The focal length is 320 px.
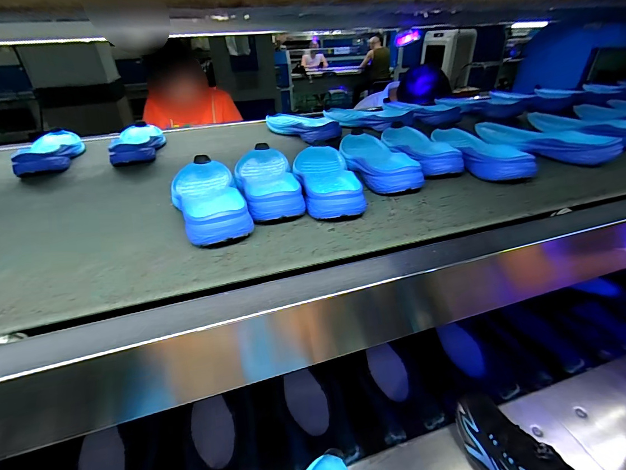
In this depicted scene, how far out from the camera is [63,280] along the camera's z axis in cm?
34.3

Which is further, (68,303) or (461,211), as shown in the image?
(461,211)

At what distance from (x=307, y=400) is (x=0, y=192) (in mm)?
673

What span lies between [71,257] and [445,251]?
0.438 meters

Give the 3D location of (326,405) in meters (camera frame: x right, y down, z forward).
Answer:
(0.028, 0.343, 0.636)

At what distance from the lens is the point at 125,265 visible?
1.187ft

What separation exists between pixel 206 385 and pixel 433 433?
429mm

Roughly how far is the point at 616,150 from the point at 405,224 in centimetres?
43.6

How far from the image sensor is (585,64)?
1202 mm

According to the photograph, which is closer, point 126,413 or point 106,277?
point 106,277

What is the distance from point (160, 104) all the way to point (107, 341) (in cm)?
117.4

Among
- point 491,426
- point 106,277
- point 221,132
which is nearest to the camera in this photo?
point 106,277

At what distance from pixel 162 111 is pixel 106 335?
1.173 meters

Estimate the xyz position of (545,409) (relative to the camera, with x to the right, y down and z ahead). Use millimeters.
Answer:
(449, 335, 609)

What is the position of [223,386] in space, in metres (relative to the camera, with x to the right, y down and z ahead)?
(-0.164, 0.280, 0.584)

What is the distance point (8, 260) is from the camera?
373mm

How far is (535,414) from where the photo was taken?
0.599m

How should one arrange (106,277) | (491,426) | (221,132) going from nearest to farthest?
(106,277) → (491,426) → (221,132)

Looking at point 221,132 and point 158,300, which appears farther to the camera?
point 221,132

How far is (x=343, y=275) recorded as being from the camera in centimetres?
32.3

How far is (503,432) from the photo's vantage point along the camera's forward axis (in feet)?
1.680

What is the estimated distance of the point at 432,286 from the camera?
2.696ft

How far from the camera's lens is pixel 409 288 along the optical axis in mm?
704
